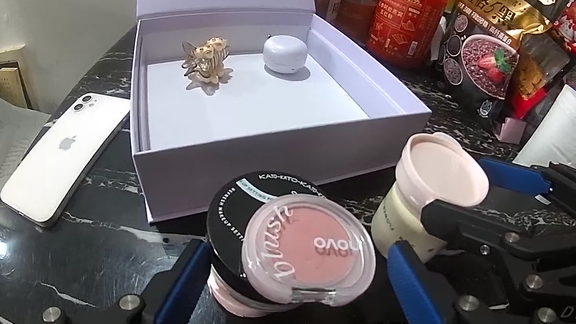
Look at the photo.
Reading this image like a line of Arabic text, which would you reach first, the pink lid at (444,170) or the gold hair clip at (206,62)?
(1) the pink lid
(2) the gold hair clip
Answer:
1
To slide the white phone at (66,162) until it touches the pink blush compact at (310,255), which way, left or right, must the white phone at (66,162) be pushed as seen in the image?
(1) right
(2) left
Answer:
1
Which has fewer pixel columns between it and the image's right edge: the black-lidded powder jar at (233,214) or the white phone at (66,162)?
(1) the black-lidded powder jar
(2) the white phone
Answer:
1
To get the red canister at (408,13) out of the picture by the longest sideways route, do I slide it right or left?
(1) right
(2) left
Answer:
2
